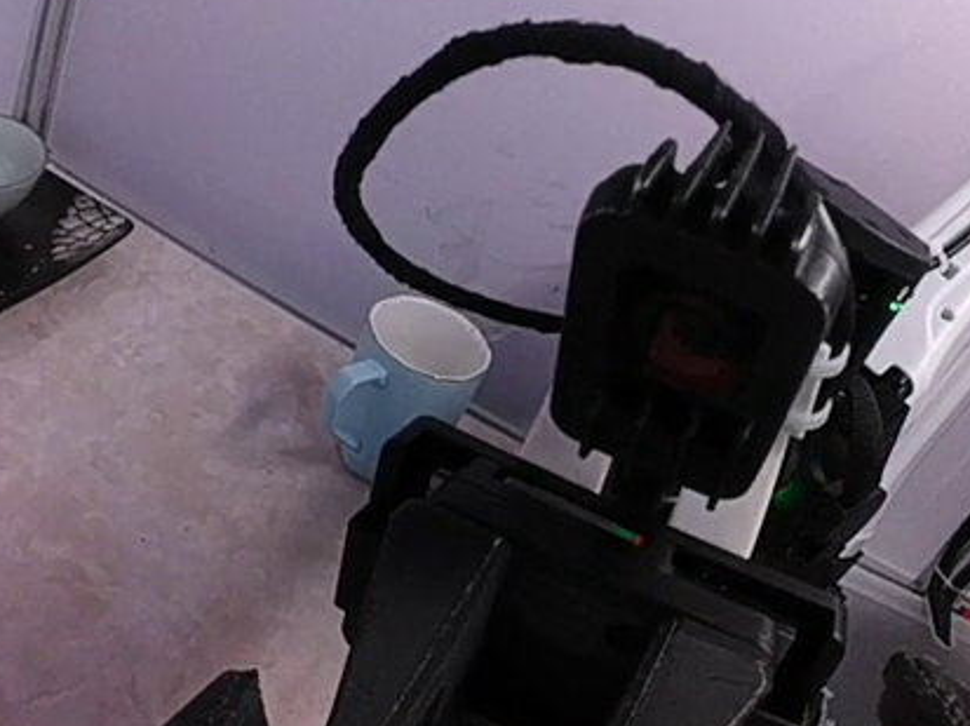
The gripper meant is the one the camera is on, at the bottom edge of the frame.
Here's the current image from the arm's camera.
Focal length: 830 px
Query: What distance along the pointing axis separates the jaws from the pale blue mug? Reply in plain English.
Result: Around 39.3 cm forward.
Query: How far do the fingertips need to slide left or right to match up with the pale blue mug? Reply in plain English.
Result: For the pale blue mug: 9.3 cm to the left.
